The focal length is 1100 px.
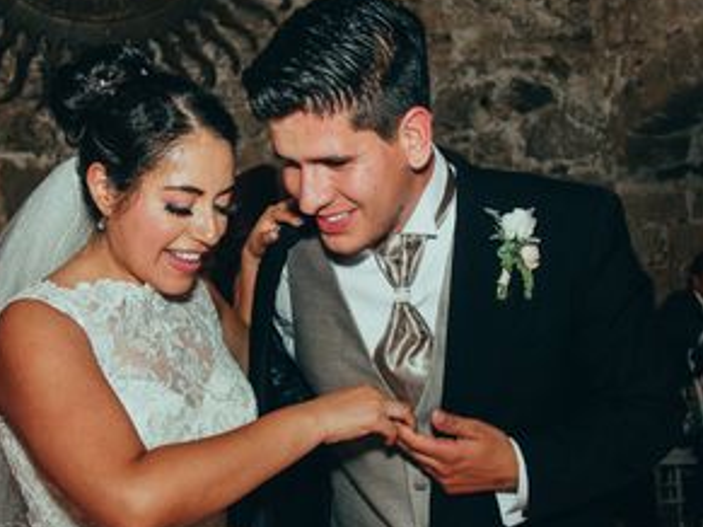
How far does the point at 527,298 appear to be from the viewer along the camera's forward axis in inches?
67.1

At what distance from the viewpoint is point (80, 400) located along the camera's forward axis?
1.56 metres

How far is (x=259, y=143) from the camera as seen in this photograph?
17.1 ft

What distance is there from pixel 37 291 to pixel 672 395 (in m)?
1.00

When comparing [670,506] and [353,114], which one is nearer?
[353,114]

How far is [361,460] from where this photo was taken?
1.78 metres

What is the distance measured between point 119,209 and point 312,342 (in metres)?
0.38

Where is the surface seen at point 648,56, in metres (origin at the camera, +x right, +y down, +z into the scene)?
(1.40, -0.97, 5.25)

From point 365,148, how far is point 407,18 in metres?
0.22

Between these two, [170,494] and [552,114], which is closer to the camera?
[170,494]

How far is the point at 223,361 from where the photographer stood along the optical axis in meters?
1.91

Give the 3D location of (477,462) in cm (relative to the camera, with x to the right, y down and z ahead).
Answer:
(17, 27, 152)

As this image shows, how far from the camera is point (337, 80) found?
1658 mm

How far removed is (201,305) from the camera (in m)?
1.99

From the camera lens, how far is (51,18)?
4.95 meters

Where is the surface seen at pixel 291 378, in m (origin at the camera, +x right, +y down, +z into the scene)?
(-0.11, 0.20, 1.94)

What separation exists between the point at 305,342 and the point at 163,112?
44 centimetres

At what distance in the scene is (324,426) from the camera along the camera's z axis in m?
1.51

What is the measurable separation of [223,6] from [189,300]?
3.45m

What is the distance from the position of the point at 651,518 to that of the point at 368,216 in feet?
10.8

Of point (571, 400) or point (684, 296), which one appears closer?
point (571, 400)

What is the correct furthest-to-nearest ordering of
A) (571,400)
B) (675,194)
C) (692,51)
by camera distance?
(675,194), (692,51), (571,400)

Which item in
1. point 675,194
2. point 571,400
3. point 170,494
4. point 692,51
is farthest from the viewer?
point 675,194
